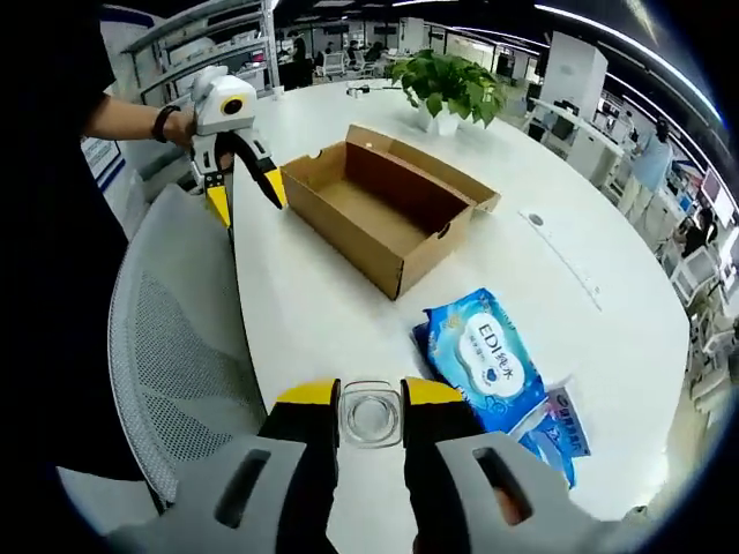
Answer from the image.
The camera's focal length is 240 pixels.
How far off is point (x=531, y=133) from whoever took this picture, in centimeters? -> 263.9 centimeters
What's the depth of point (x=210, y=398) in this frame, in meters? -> 0.210 meters
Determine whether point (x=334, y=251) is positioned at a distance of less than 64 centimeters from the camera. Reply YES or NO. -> YES
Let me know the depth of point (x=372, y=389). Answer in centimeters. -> 9.6 centimeters
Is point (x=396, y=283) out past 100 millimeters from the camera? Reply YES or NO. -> YES
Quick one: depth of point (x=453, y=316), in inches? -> 10.8 inches
